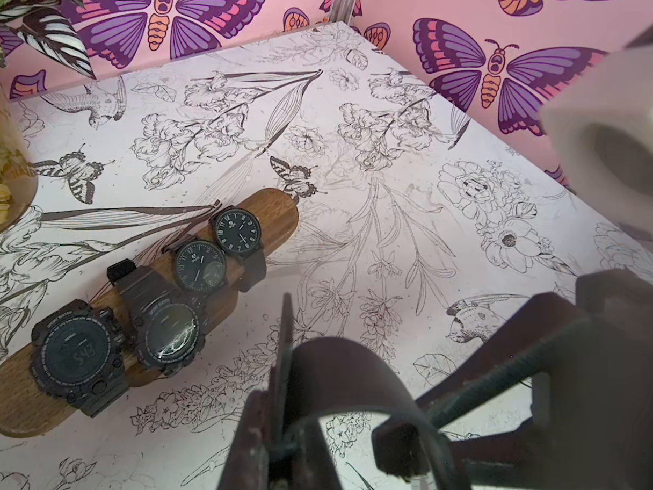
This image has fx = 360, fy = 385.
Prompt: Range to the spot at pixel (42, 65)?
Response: 44 centimetres.

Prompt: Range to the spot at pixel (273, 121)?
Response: 52 centimetres.

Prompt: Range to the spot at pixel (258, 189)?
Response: 44 centimetres.

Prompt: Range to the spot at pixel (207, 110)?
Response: 50 centimetres.

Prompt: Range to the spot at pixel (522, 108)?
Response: 61 centimetres.

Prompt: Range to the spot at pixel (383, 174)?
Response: 51 centimetres.

